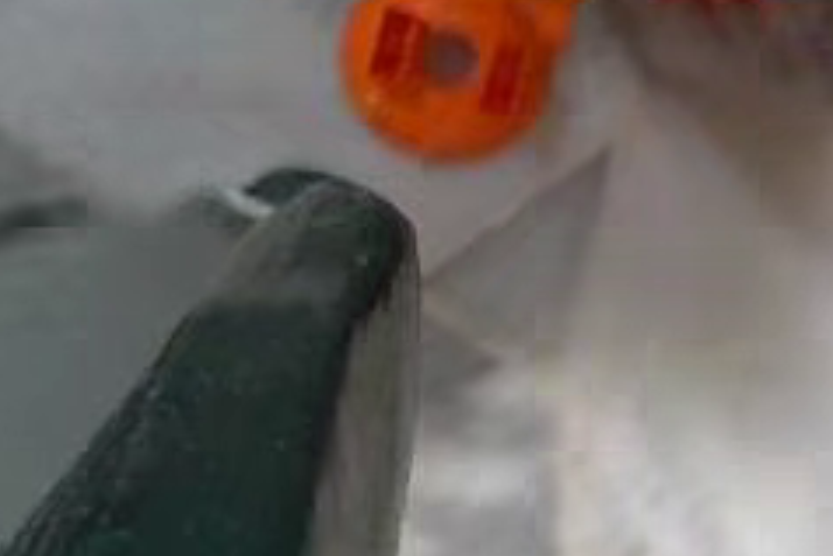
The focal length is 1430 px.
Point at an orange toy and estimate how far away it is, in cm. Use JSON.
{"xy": [453, 47], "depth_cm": 61.9}
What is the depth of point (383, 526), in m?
0.09
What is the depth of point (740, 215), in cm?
66.0
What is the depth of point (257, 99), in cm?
63.8
